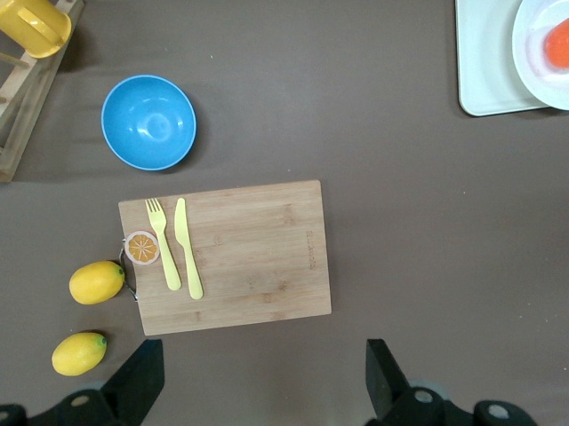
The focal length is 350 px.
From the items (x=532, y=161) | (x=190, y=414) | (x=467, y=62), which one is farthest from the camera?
(x=190, y=414)

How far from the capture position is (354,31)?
54.0 centimetres

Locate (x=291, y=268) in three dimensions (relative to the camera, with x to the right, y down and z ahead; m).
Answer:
(0.006, 0.088, 0.587)

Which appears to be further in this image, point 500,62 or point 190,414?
point 190,414

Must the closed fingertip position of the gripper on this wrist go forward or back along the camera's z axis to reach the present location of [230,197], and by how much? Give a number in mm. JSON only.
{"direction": "forward", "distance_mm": 397}

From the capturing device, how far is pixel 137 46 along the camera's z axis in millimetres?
524

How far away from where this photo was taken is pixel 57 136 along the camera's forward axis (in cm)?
54.0

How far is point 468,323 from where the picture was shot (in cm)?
64.1

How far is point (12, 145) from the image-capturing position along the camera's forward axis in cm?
52.0

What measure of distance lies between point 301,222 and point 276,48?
0.279m

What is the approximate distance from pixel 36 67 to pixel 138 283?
35.1 centimetres

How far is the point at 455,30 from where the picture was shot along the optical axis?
54.9 centimetres

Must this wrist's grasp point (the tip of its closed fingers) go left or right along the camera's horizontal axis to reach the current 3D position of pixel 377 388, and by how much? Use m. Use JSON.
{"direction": "right", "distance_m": 0.044}

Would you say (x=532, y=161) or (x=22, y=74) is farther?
(x=532, y=161)

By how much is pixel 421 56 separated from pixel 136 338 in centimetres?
68.2

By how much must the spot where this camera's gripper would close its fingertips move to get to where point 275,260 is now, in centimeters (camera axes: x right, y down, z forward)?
(-1.0, 1.2, 41.9)

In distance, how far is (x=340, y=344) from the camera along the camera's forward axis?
632mm

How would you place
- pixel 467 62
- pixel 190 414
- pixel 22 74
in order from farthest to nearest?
pixel 190 414, pixel 467 62, pixel 22 74

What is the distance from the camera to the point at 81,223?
0.566 meters

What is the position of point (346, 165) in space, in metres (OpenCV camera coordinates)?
(0.098, -0.086, 0.576)

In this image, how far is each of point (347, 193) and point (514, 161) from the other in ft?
0.979

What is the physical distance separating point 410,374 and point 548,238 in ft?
1.172

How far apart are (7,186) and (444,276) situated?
0.754 metres

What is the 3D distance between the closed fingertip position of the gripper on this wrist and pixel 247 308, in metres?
0.446

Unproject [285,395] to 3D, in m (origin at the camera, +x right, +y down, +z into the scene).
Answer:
(-0.003, 0.336, 0.644)

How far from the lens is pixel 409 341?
64.0 cm
